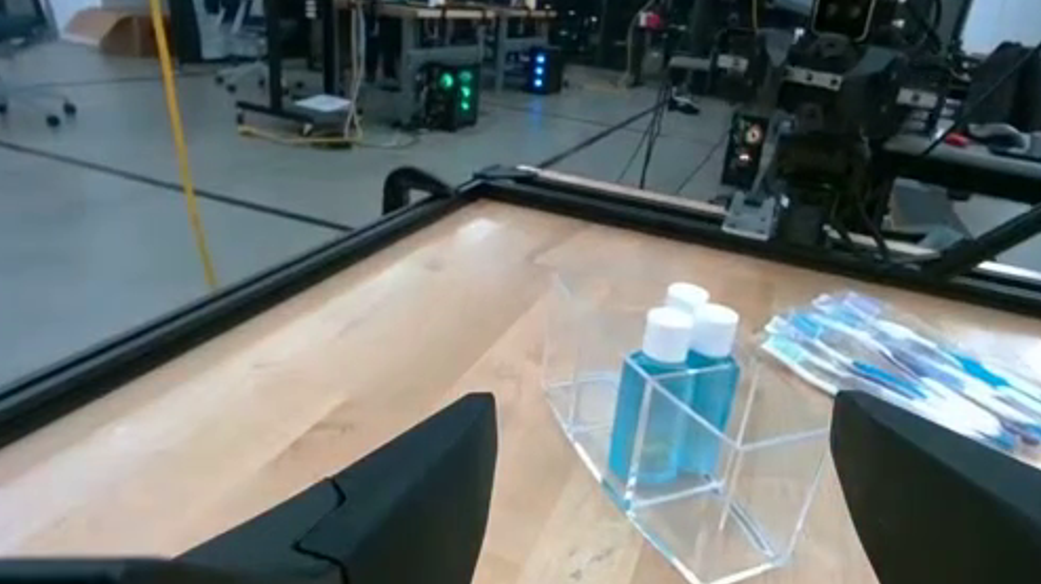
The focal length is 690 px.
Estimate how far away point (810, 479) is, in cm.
37.1
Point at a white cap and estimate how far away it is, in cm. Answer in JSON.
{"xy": [669, 327], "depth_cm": 32.6}
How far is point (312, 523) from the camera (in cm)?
6.4
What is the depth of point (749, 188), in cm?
76.3
